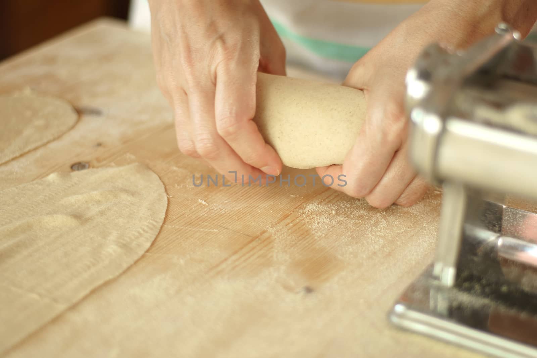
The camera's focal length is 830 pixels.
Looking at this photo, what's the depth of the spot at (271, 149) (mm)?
601

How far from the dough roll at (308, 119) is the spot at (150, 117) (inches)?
7.8

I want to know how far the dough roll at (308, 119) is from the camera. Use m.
0.582

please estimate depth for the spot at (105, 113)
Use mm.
735

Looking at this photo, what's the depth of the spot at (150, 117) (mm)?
730

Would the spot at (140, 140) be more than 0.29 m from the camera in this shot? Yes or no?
Yes

